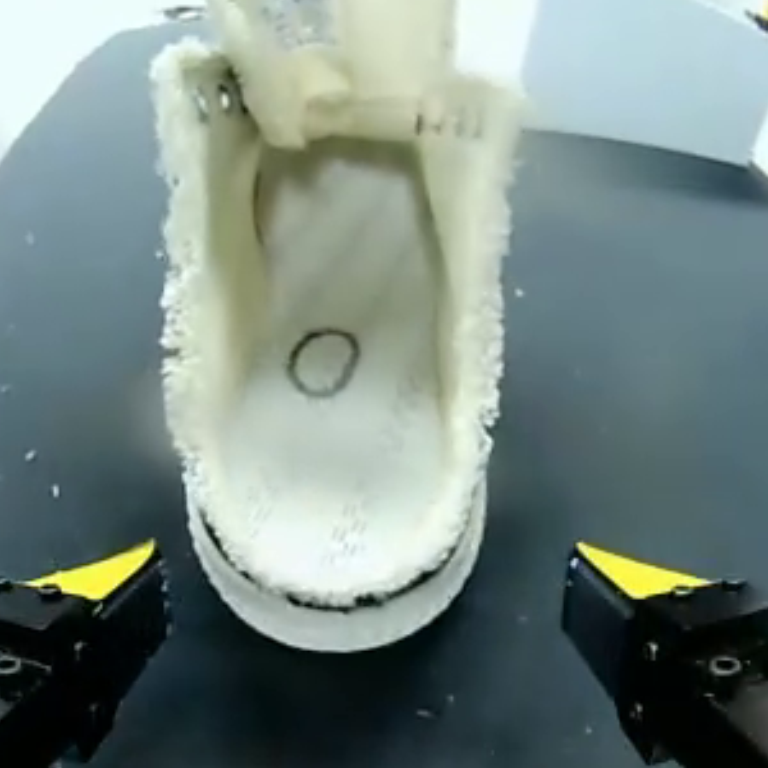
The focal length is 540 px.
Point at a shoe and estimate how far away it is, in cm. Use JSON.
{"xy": [349, 354], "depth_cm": 17.8}
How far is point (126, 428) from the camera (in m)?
0.161
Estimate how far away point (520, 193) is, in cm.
29.2
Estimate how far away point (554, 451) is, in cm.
17.3
